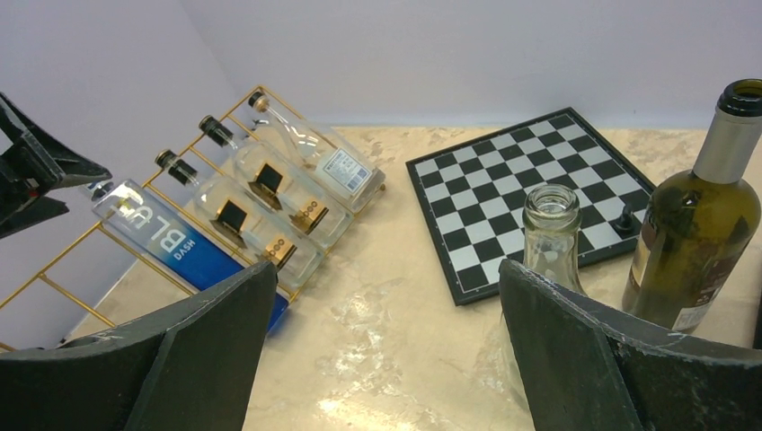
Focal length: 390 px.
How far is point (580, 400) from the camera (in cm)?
8.4
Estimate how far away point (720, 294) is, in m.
0.440
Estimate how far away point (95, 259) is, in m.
0.783
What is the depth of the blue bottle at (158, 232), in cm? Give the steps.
Actual size ~ 6.0 cm
Edge pixels: (144, 251), (174, 212)
Size in pixels = sqrt((174 - 144)**2 + (251 - 212)**2) = 49 px
Distance = focal length * actual size / size in pixels = 390 * 6.0 / 49 = 47.8 cm
